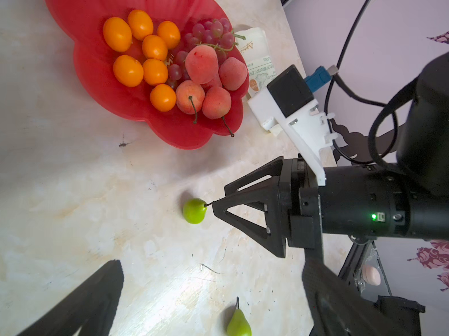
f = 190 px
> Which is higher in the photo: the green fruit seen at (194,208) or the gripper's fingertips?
The green fruit seen at (194,208).
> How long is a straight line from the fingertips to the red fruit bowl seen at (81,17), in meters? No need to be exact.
0.26 m.
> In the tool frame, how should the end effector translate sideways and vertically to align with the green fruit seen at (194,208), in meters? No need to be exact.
Left 0.02 m, then down 0.07 m.
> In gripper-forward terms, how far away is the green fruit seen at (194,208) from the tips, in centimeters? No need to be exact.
13 cm.
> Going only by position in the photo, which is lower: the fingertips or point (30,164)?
The fingertips.
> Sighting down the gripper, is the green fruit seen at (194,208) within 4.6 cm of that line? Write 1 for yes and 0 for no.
0
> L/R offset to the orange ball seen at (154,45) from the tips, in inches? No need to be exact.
Left 3 in.
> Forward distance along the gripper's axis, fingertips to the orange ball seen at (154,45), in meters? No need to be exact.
0.22 m.
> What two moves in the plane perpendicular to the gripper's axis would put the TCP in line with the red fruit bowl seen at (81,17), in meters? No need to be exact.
Left 0.13 m, then up 0.13 m.
